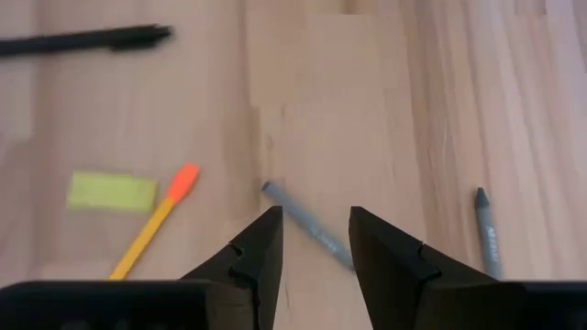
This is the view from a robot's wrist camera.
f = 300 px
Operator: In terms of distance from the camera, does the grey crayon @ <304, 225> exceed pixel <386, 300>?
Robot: Yep.
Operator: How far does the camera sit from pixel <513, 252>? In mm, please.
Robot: 203 millimetres.
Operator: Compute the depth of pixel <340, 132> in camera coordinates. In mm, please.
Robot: 203 millimetres.
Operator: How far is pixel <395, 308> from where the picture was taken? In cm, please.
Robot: 7.1 centimetres.
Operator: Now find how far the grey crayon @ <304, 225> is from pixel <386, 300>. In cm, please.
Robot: 11.4 centimetres.
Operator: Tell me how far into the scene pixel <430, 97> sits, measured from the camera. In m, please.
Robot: 0.212 metres.
